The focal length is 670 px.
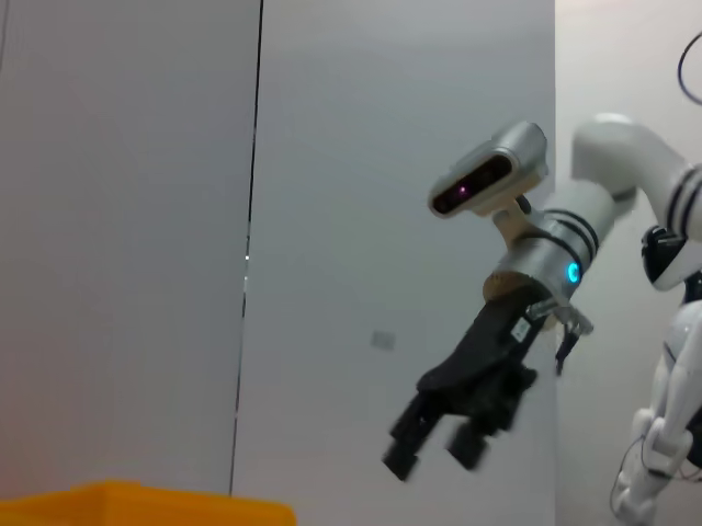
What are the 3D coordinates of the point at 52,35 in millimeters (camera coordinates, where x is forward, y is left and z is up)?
(606, 262, 207)

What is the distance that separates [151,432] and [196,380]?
0.302 ft

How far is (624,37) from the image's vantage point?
96.02 inches

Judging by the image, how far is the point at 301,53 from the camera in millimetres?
912

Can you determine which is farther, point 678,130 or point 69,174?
point 678,130

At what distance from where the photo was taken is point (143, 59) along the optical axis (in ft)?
2.355

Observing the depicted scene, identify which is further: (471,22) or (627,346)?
(627,346)

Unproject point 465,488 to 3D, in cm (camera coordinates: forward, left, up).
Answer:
(77.3, -14.0, -25.7)

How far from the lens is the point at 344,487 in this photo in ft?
2.679

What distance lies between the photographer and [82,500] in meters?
0.557

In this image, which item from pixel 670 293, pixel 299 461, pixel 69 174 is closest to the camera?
pixel 69 174

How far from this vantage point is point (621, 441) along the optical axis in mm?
2297

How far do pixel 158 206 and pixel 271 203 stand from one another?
19.8cm

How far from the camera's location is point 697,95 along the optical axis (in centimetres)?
235.2

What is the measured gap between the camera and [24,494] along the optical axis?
56.9 cm

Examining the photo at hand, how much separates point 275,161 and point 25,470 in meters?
0.493

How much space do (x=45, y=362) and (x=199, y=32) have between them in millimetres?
438

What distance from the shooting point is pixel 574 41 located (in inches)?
98.46

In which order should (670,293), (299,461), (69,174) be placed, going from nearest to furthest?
(69,174) < (299,461) < (670,293)

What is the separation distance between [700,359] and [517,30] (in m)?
1.242

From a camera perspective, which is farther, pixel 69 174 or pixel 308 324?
pixel 308 324

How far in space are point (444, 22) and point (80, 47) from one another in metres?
0.445

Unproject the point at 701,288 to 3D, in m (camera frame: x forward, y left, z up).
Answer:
(1.870, -0.990, -0.065)
